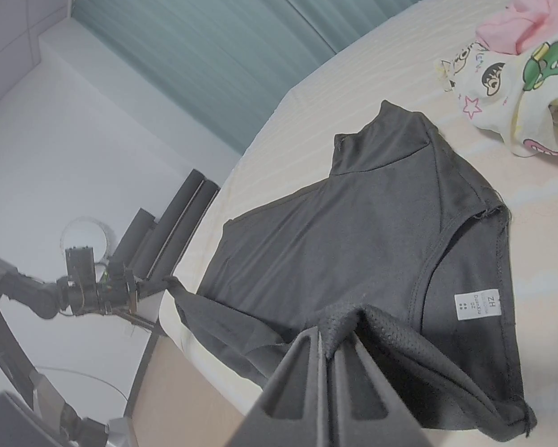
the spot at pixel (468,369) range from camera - 0.10 m
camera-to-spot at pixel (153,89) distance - 2.21 m
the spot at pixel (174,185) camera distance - 2.37 m
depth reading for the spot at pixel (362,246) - 0.24 m
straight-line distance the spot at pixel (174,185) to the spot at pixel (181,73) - 1.12 m
